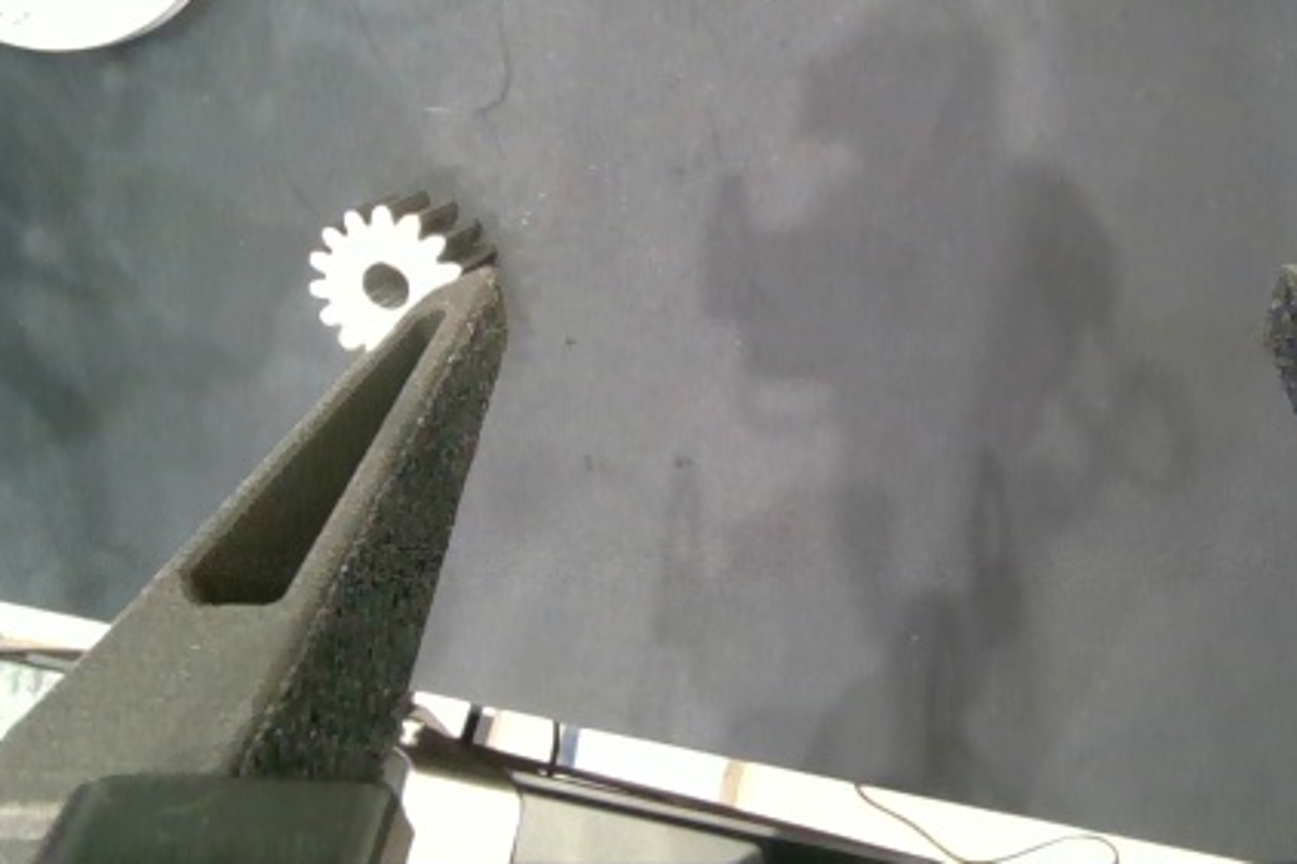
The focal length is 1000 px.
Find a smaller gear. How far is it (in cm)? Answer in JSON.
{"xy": [394, 253], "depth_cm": 30.9}
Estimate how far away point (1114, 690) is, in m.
0.367
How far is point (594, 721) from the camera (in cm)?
39.2
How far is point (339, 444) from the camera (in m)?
0.095
